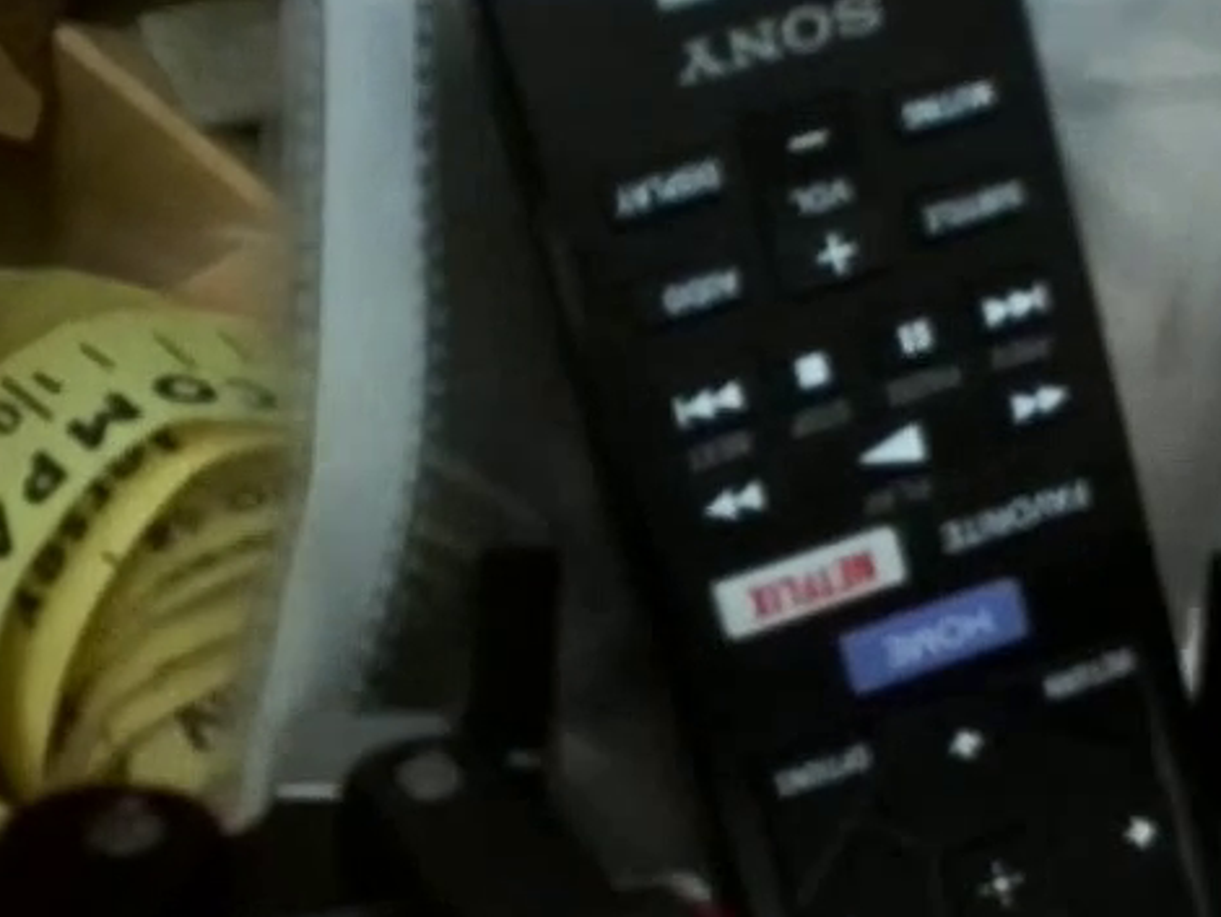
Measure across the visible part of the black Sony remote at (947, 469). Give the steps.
True size ≈ 4.2 cm
Opposite edges: (632, 546), (1124, 427)
Size in the image = √((1124 - 632)² + (546 - 427)²) = 506 px
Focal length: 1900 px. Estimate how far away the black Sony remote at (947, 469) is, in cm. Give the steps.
Distance = focal length · true size / size in the image = 1900 · 4.2 / 506 = 15.8 cm
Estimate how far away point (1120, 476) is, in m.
0.156
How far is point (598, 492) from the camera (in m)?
0.157
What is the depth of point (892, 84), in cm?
15.0
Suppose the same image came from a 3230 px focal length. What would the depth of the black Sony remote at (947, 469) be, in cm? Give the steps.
Distance = focal length · true size / size in the image = 3230 · 4.2 / 506 = 26.8 cm
